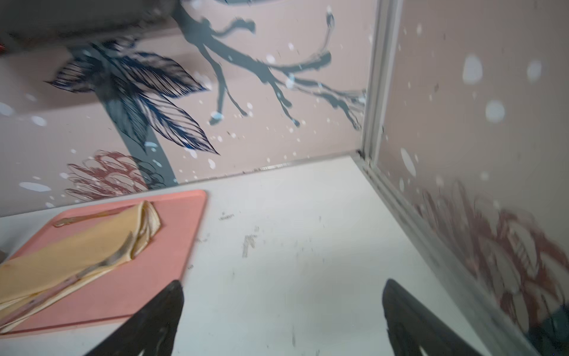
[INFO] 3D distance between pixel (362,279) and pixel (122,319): 36.7 centimetres
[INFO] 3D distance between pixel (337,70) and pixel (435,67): 20.8 centimetres
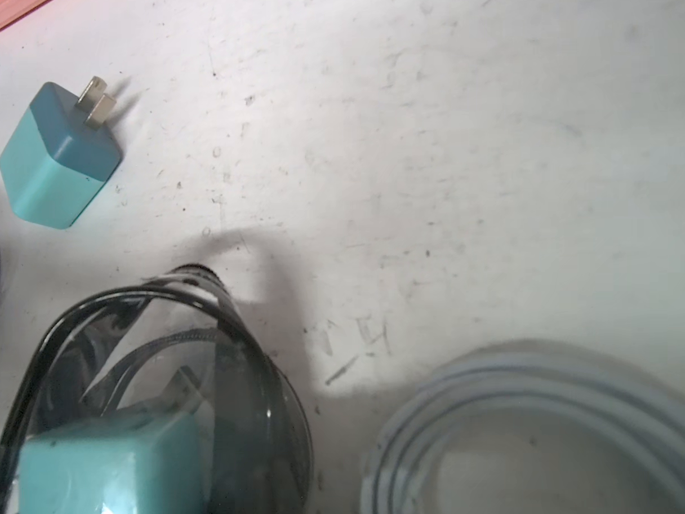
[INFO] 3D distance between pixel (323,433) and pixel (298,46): 12.0 centimetres
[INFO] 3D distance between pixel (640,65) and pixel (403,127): 5.2 centimetres
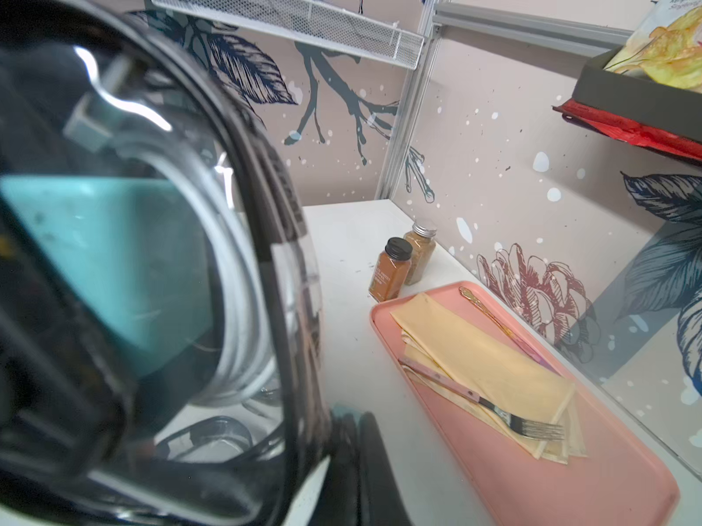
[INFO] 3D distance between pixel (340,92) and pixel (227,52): 23.8 centimetres
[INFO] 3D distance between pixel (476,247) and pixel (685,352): 35.8 centimetres
